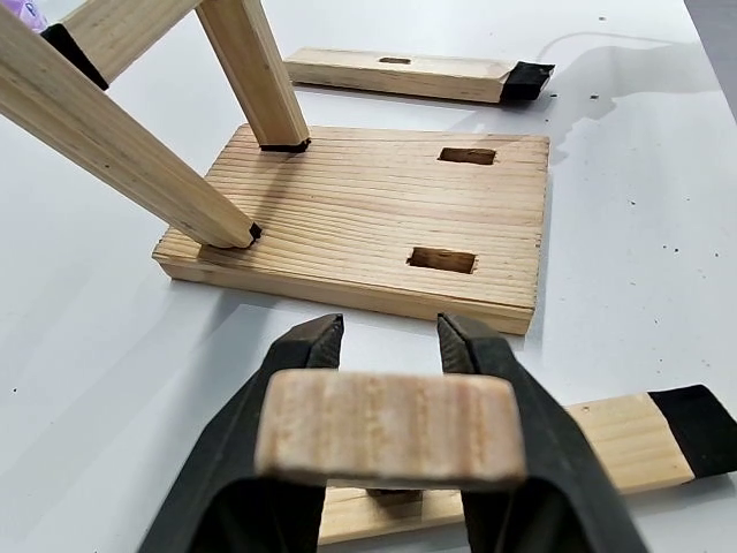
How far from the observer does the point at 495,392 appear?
0.056 meters

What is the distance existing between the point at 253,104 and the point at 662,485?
0.301 metres

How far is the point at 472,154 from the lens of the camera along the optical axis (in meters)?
0.234

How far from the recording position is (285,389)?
0.057m

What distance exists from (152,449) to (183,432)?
1.7 centimetres

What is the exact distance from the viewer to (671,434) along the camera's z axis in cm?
14.2

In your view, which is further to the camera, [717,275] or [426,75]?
[426,75]

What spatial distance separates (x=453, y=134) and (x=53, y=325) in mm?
300

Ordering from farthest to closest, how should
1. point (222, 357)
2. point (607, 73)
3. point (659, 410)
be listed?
point (607, 73) > point (222, 357) > point (659, 410)

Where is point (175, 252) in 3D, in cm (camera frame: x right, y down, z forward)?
(-12.9, -2.9, 22.1)

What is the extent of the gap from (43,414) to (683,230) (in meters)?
0.386

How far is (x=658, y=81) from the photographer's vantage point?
276 millimetres

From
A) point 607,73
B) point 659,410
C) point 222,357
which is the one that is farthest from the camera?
point 607,73

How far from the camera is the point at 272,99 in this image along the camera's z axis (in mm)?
235

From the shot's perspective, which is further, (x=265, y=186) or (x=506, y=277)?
(x=265, y=186)

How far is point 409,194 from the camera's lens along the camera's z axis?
219 millimetres

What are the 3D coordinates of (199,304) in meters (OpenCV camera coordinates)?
(-0.116, 0.004, 0.225)

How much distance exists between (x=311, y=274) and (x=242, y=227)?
2.05 inches

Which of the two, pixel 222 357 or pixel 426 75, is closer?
pixel 222 357

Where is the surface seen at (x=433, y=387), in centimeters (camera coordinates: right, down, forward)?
(0.9, 1.4, 5.6)

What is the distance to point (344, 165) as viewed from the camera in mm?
240

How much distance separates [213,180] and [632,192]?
281 millimetres

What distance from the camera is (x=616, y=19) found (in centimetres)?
33.0
